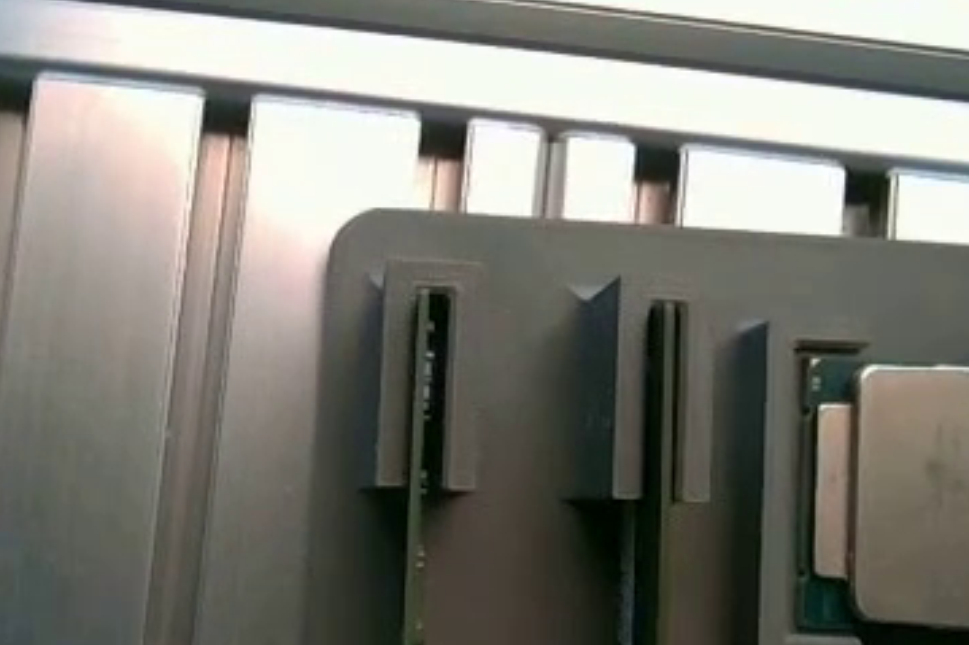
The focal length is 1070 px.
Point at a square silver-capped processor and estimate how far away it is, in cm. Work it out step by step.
Position in the image: (967, 452)
Opposite edges: (964, 627), (967, 368)
Size in pixels = √((967 - 964)² + (627 - 368)²) = 259 px
Actual size ≈ 4.2 cm
Distance = focal length × actual size / size in pixels = 1070 × 4.2 / 259 = 17.4 cm
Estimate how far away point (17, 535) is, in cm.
18.9
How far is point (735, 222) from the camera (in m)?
0.195
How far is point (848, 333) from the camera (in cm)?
17.7
